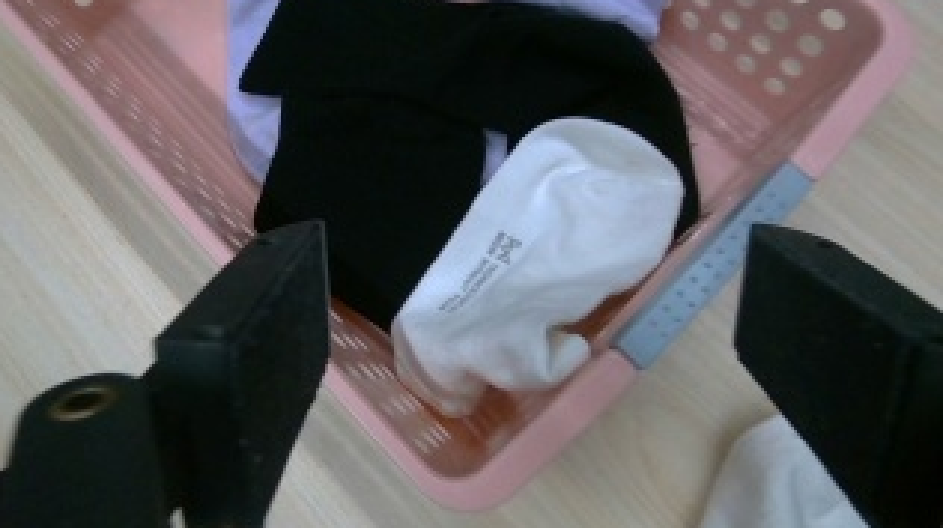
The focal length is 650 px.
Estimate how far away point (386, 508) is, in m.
0.252
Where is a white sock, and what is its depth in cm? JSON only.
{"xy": [562, 234], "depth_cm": 25.2}
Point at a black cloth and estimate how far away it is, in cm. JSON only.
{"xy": [401, 70], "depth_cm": 27.0}
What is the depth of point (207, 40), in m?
0.310
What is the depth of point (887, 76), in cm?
20.2
